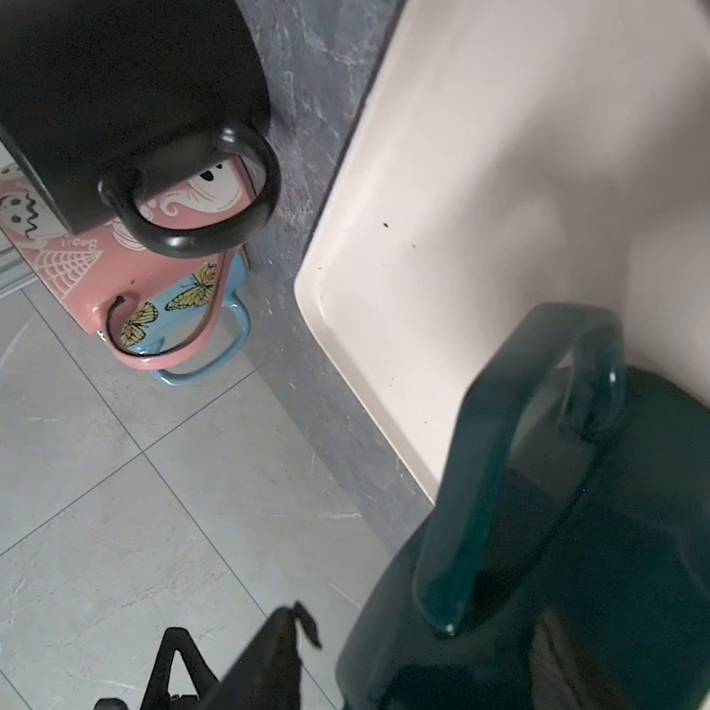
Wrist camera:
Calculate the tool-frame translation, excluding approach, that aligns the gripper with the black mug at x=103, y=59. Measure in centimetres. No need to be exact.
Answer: Left: 11 centimeters, then up: 10 centimeters
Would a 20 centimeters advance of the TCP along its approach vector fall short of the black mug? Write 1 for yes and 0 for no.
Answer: 0
